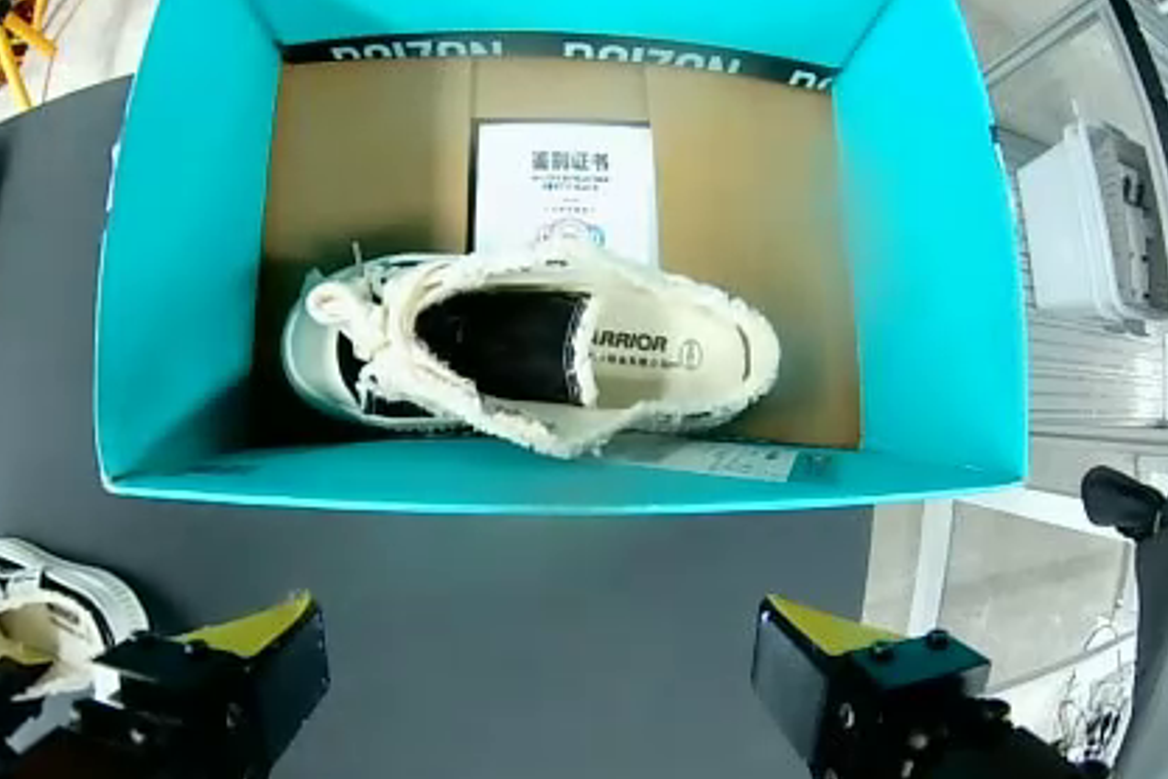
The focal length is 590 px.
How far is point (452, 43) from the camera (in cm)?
32.8
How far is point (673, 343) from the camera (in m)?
0.317
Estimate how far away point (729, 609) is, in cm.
35.2
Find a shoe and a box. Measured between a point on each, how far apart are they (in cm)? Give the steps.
Shoe: pixel (561, 346), depth ≈ 27.3 cm
Box: pixel (320, 65), depth ≈ 34.0 cm
Offset across the image ≈ 26.4 cm
Depth offset = 34.0 − 27.3 = 6.7 cm
Total distance = √(offset across the image² + depth offset²) = √(26.4² + 6.7²) = 27.2 cm
